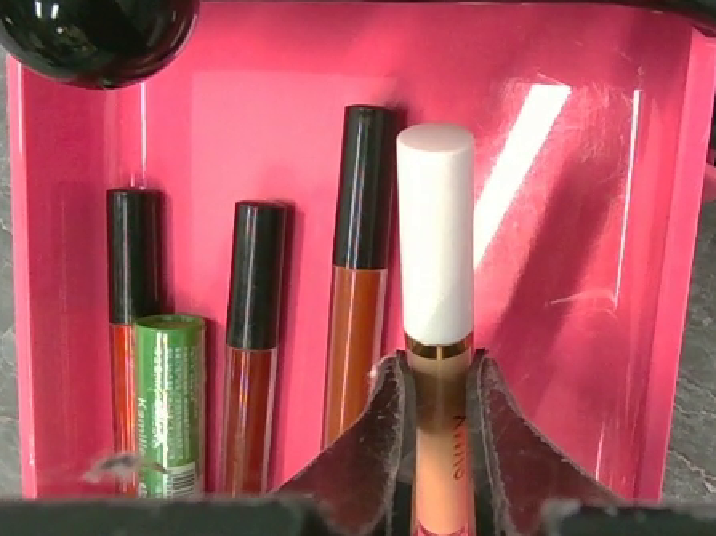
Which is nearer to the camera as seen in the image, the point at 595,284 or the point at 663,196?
the point at 663,196

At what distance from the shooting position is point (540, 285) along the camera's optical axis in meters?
0.155

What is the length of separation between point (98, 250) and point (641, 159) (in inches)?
6.06

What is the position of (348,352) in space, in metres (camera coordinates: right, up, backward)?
(-0.002, -0.021, -0.175)

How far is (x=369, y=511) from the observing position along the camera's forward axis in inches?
2.82

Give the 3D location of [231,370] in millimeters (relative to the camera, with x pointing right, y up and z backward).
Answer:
(-34, -28, -196)

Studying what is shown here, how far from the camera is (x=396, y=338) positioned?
17.5 centimetres

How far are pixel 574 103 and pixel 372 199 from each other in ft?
0.170

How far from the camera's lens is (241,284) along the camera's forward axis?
190 mm

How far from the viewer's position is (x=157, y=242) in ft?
0.690

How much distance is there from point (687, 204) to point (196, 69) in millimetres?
140

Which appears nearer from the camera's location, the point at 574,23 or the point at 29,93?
the point at 574,23

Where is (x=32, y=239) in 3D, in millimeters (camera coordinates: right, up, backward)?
(-86, 7, -200)

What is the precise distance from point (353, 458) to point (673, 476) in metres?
0.144

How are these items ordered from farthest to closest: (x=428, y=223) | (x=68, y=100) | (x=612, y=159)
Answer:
(x=68, y=100), (x=612, y=159), (x=428, y=223)

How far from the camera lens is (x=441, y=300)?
125 mm

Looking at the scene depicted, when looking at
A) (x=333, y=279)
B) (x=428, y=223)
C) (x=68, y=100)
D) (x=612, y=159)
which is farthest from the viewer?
(x=68, y=100)

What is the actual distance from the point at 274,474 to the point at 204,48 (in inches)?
4.76

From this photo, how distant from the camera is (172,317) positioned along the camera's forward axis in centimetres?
20.8

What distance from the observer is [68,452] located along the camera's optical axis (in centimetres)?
21.5

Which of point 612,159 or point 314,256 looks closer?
point 612,159

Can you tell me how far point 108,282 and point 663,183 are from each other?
15.9 cm

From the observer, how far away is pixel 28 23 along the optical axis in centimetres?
10.2
